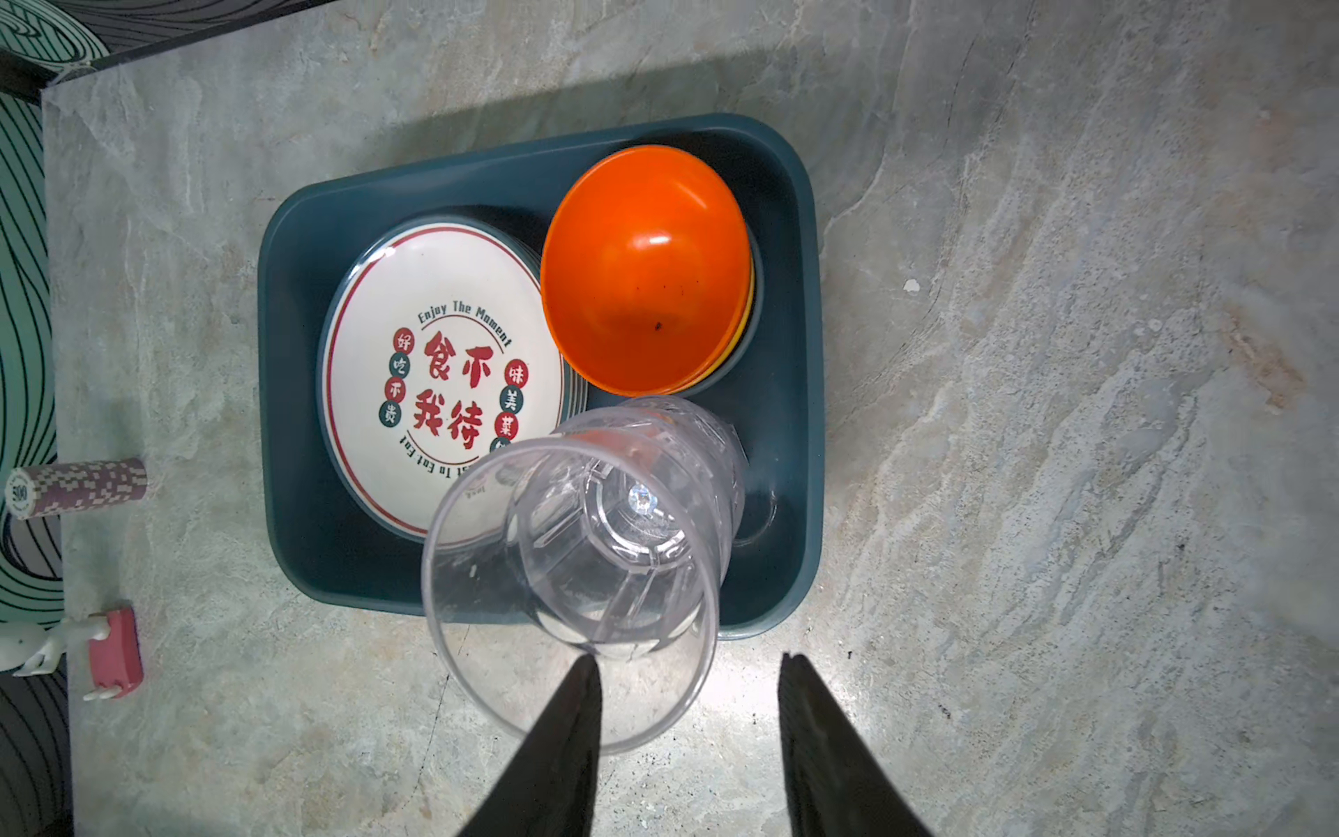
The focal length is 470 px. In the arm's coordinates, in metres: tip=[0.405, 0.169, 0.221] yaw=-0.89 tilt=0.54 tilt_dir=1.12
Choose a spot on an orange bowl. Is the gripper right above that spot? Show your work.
Orange bowl: pixel (648, 257)
Spot straight below the gripper: (765, 501)
Error right in the image ≈ -0.056 m
Error up in the image ≈ 0.131 m
Image right, in the arm's axes = (cos(yaw), sin(yaw)) = (cos(-0.89), sin(-0.89)) = (0.629, -0.777)
Image up, in the arm's axes = (-sin(yaw), cos(yaw)) = (0.777, 0.629)
Move = error right × image right + error up × image up = -0.056 × (0.629, -0.777) + 0.131 × (0.777, 0.629) = (0.067, 0.126) m
New position = tip + move = (0.405, 0.169) + (0.067, 0.126) = (0.472, 0.295) m
Length of the move = √(0.067² + 0.126²) = 0.143 m
Lined up (within 0.02 m)? 0.143 ≥ 0.02, so no
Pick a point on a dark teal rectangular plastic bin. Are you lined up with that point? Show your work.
Dark teal rectangular plastic bin: pixel (346, 562)
Spot straight below the gripper: (765, 501)
Error right in the image ≈ -0.284 m
Error up in the image ≈ -0.042 m
Image right, in the arm's axes = (cos(yaw), sin(yaw)) = (cos(-0.89), sin(-0.89)) = (0.629, -0.777)
Image up, in the arm's axes = (-sin(yaw), cos(yaw)) = (0.777, 0.629)
Move = error right × image right + error up × image up = -0.284 × (0.629, -0.777) + (-0.042) × (0.777, 0.629) = (-0.211, 0.194) m
New position = tip + move = (0.405, 0.169) + (-0.211, 0.194) = (0.194, 0.363) m
Length of the move = √((-0.211)² + 0.194²) = 0.287 m
Lined up (within 0.02 m)? 0.287 ≥ 0.02, so no
